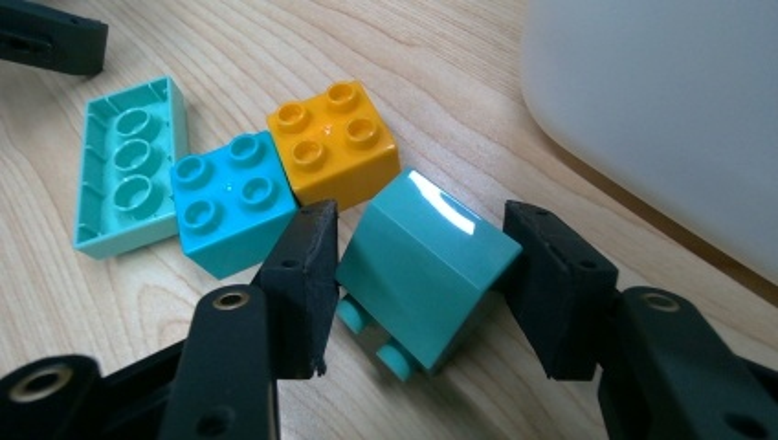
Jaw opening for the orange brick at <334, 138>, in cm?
3cm
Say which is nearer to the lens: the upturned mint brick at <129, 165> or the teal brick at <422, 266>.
the teal brick
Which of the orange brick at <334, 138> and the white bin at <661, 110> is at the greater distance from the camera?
the orange brick
